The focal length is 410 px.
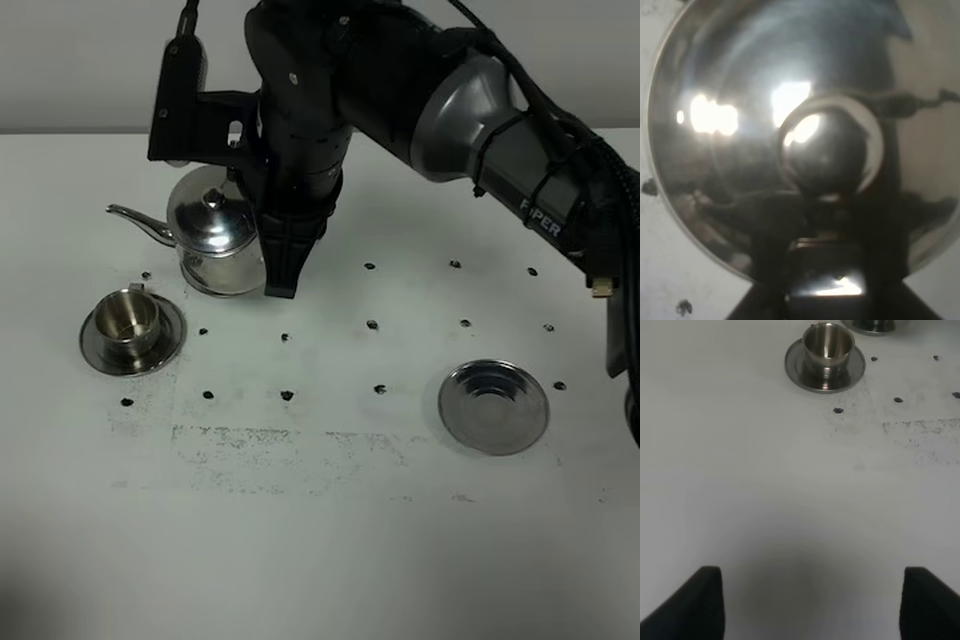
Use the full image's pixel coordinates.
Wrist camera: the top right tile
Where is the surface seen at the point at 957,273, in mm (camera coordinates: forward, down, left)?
(331, 91, -127)

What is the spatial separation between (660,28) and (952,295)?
0.953 ft

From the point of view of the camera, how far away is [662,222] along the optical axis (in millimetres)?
256

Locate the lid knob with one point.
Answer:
[824,152]

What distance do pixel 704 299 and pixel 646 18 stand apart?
17.7 centimetres

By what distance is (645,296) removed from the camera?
0.259 m

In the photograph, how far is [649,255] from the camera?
0.256 m

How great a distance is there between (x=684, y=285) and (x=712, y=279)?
18 millimetres

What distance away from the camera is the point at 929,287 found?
32.5cm

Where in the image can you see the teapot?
(722, 80)

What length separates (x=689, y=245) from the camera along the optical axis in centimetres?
26.3

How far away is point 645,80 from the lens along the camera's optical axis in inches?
9.51

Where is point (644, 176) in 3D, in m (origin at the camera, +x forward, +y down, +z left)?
(0.249, 0.010, 0.093)

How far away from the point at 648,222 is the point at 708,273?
5.2 centimetres

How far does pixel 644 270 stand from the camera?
0.257 metres

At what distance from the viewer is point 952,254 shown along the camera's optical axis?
0.326 m
